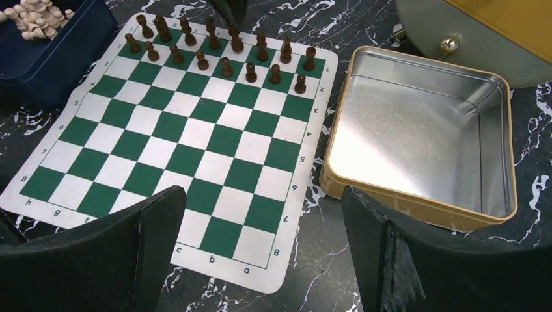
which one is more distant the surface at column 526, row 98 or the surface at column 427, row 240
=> the surface at column 526, row 98
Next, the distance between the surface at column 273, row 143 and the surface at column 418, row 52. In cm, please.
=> 26.7 cm
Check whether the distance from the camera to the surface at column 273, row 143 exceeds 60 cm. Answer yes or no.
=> no
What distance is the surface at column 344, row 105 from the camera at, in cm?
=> 36.9 cm
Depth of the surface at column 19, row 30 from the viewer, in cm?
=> 42.8 cm
